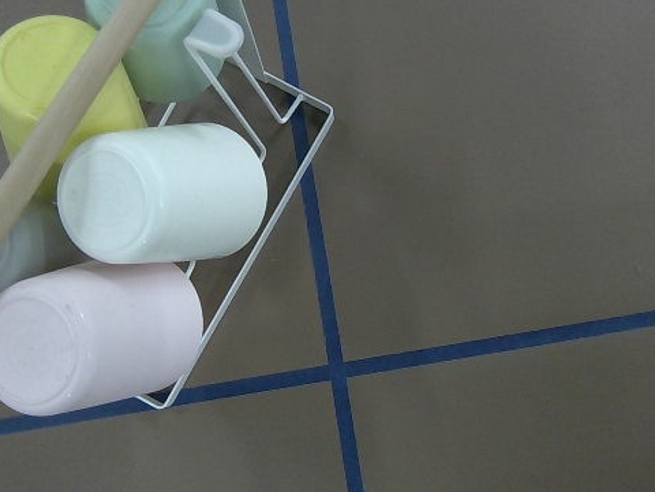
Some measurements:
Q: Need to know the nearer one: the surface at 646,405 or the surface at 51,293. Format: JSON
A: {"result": "surface at 51,293"}
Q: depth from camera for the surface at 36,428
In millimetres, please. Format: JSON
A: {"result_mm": 423}
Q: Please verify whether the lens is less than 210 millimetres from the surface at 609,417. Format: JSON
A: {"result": false}
